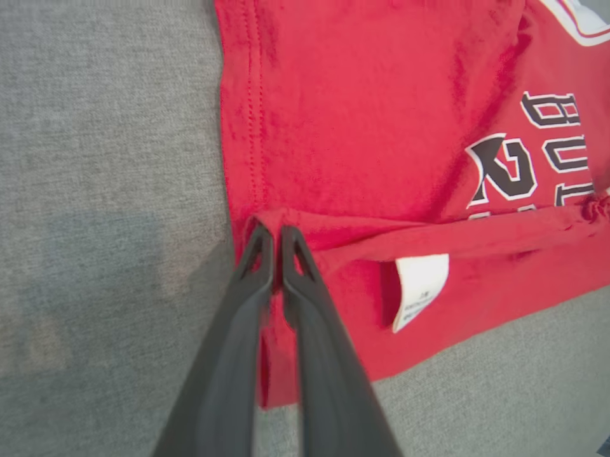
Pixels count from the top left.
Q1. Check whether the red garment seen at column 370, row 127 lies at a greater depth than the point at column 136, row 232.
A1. Yes.

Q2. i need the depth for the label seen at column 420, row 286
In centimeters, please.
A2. 15.5 centimeters.

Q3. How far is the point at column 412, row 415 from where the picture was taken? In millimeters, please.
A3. 159 millimeters.

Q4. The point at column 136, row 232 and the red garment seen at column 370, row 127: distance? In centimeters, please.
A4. 12.0 centimeters.

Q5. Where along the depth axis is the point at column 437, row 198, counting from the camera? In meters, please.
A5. 0.176 meters.

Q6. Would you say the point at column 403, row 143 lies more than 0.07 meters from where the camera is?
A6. Yes.

